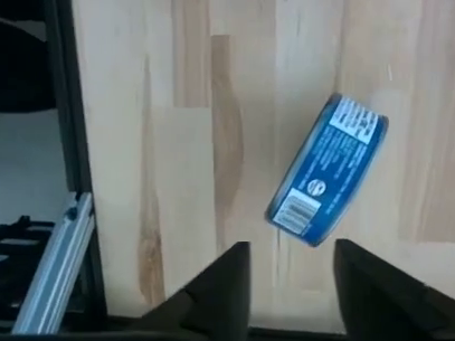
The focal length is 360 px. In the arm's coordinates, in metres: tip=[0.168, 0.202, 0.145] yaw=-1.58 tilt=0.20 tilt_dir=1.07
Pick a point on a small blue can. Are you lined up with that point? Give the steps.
Small blue can: pixel (325, 169)
Spot straight below the gripper: (313, 201)
Gap right in the image ≈ 0.005 m
Gap up in the image ≈ 0.016 m
Image right, in the arm's axes = (cos(yaw), sin(yaw)) = (cos(-1.58), sin(-1.58)) = (-0.009, -1.000)
Image up, in the arm's axes = (-sin(yaw), cos(yaw)) = (1.000, -0.009)
Move = gap right × image right + gap up × image up = 0.005 × (-0.009, -1.000) + 0.016 × (1.000, -0.009) = (0.016, -0.005) m
New position = tip + move = (0.168, 0.202) + (0.016, -0.005) = (0.184, 0.197) m
Distance to move = √(0.016² + (-0.005)²) = 0.017 m
Lined up (within 0.02 m)? 0.017 < 0.02, so yes
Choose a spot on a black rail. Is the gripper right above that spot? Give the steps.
Black rail: pixel (66, 133)
Spot straight below the gripper: (313, 201)
Gap right in the image ≈ -0.187 m
Gap up in the image ≈ 0.022 m
Image right, in the arm's axes = (cos(yaw), sin(yaw)) = (cos(-1.58), sin(-1.58)) = (-0.009, -1.000)
Image up, in the arm's axes = (-sin(yaw), cos(yaw)) = (1.000, -0.009)
Move = gap right × image right + gap up × image up = -0.187 × (-0.009, -1.000) + 0.022 × (1.000, -0.009) = (0.024, 0.187) m
New position = tip + move = (0.168, 0.202) + (0.024, 0.187) = (0.192, 0.389) m
Distance to move = √(0.024² + 0.187²) = 0.189 m
Lined up (within 0.02 m)? 0.189 ≥ 0.02, so no
